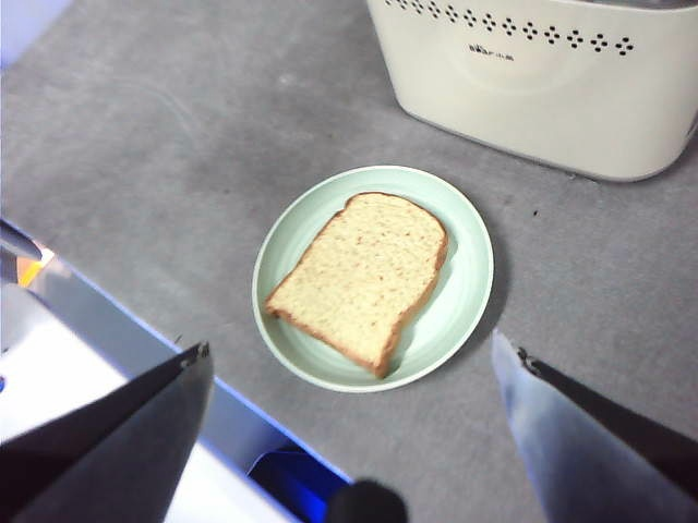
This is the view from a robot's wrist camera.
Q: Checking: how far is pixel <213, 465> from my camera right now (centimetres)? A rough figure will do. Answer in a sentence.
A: Measured from the camera, pixel <213, 465> is 39 cm away.
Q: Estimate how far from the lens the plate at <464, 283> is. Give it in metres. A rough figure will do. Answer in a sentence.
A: From the lens, the plate at <464, 283> is about 0.39 m away.
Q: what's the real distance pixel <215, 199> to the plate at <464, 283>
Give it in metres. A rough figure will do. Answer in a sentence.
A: In the real scene, pixel <215, 199> and the plate at <464, 283> are separated by 0.27 m, point to point.
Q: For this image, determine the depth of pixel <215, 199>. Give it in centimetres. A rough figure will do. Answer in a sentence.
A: Pixel <215, 199> lies at roughly 51 cm from the camera.
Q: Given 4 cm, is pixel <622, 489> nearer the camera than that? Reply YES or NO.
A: NO.
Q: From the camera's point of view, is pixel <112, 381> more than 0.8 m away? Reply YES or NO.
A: NO.
